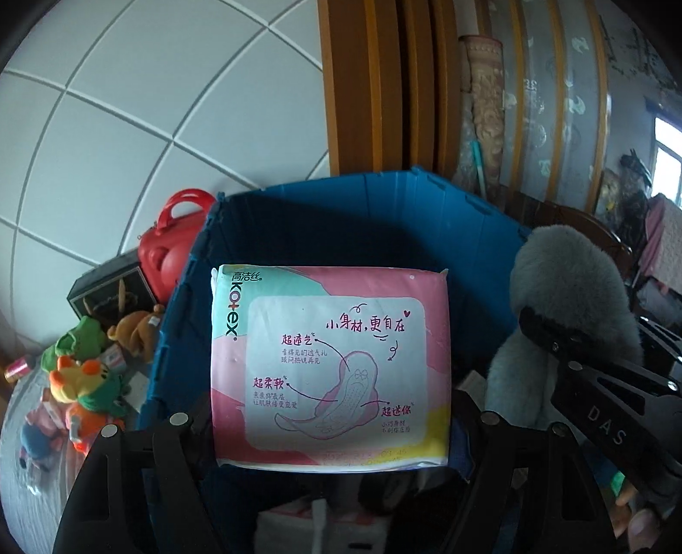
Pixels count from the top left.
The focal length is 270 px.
Query: How far back from the lens is the red case @ (176, 248)?
Result: 514 mm
Query: The blue crate @ (384, 213): how much farther than the pink pad pack @ (330, 365)?
Result: 477 mm
Query: From this vantage point, how far off is the dark box @ (109, 291)?
Result: 498 mm
Query: Farther one, point (248, 144) or point (460, 277)?
Result: point (248, 144)
Query: Tell me how far into the scene point (379, 398) sits, measured from the camera.
Result: 71 mm
Query: Between point (224, 160) and point (445, 373), which is at greater depth?
Result: point (224, 160)
Query: Between point (131, 146) and point (524, 126), which is at greater depth?
Result: point (524, 126)
